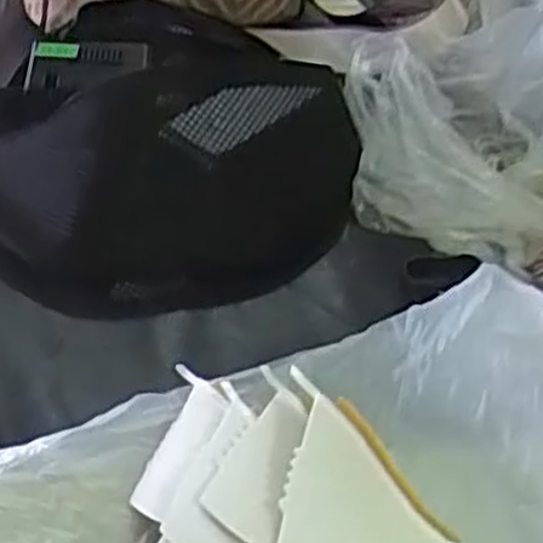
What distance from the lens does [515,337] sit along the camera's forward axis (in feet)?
1.40

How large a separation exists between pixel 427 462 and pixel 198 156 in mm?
233

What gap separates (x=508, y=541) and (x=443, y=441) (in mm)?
56

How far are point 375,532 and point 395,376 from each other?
12.6 centimetres

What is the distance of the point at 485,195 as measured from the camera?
1.764 feet

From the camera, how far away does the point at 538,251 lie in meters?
0.55

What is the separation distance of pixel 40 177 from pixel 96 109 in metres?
0.05

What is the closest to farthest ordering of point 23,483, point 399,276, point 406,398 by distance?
1. point 23,483
2. point 406,398
3. point 399,276

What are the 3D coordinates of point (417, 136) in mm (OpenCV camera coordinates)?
(87, -81, 563)

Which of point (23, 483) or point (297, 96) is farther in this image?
point (297, 96)

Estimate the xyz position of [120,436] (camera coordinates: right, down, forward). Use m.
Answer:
(-0.072, 0.079, 0.392)

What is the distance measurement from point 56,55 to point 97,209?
0.347ft

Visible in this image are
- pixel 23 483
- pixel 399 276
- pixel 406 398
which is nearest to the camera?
pixel 23 483

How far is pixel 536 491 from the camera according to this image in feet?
1.32

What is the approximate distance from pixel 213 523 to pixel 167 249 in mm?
225

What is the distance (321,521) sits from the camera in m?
0.32

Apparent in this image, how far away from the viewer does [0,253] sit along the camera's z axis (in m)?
0.49

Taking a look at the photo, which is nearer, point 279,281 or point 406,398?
point 406,398

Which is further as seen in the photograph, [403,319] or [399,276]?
[399,276]

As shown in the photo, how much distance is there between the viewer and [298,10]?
74.7 cm

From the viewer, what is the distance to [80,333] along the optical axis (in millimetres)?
463

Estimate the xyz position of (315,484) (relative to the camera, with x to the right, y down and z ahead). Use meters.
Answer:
(0.017, 0.083, 0.328)

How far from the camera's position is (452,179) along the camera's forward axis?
1.775 feet
